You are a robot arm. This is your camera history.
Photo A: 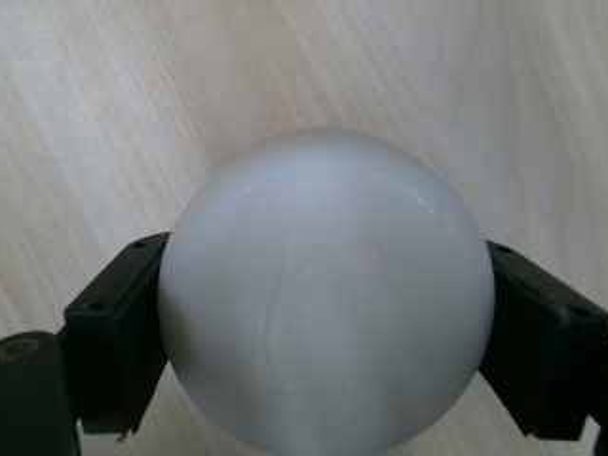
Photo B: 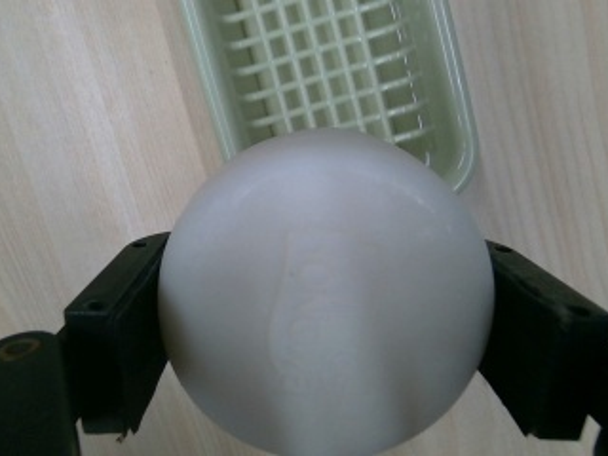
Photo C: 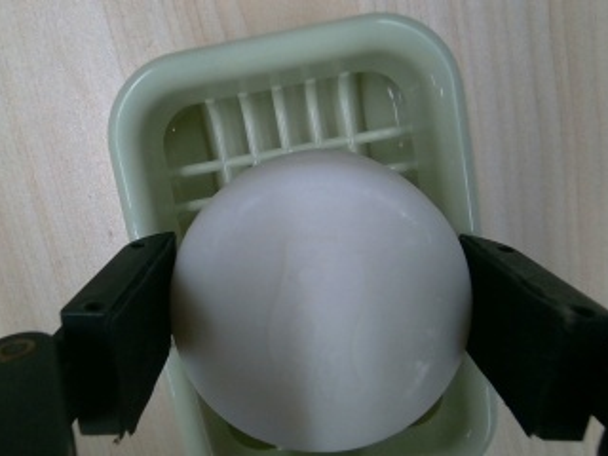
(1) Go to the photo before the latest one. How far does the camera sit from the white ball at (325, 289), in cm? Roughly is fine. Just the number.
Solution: 7
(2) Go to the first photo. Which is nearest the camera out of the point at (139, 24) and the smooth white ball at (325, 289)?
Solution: smooth white ball at (325, 289)
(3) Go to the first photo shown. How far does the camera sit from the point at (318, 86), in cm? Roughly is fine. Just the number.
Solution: 14
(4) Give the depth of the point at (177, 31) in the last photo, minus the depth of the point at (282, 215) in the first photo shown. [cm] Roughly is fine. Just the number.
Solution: 5
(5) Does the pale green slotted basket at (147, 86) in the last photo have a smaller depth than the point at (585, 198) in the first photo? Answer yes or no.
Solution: yes
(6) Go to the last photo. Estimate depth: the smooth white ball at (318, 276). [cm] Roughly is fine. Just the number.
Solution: 7
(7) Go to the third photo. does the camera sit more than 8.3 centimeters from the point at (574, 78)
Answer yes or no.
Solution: yes
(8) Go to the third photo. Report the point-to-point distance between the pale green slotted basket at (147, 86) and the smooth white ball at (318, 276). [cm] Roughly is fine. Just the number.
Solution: 6
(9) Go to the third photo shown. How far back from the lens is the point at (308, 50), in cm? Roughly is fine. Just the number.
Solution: 9
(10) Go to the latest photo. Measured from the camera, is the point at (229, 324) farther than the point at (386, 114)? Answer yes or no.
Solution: no
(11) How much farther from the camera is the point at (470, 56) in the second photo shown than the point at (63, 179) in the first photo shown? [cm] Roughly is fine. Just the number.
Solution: 4
